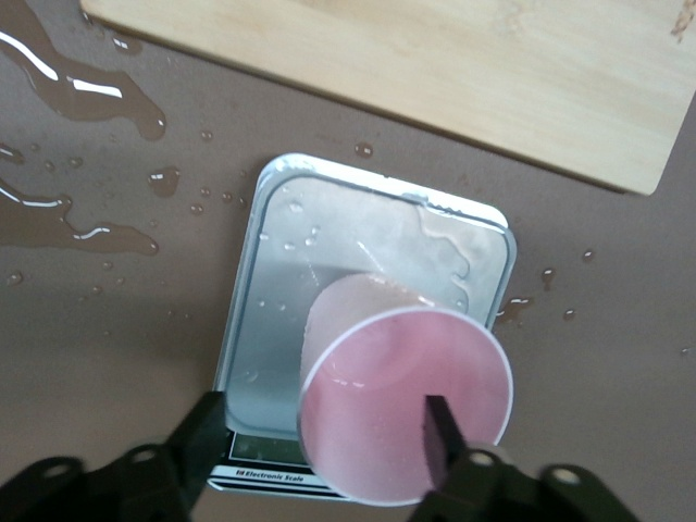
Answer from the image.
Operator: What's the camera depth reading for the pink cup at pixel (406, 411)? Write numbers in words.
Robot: Twenty centimetres
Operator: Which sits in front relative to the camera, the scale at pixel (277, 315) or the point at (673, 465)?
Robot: The scale at pixel (277, 315)
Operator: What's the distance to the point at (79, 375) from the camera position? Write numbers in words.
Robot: Twenty-four centimetres
